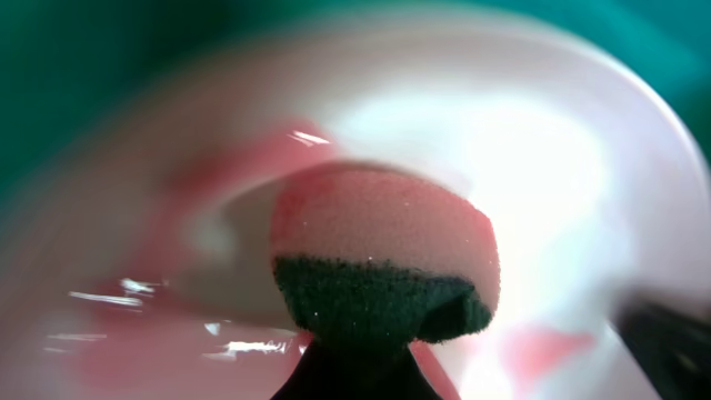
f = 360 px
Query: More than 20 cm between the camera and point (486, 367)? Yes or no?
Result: No
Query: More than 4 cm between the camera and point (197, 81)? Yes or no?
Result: Yes
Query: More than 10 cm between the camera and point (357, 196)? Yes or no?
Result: No
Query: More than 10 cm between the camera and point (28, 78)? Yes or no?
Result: No
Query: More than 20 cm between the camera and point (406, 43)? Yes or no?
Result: No
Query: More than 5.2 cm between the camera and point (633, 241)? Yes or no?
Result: Yes
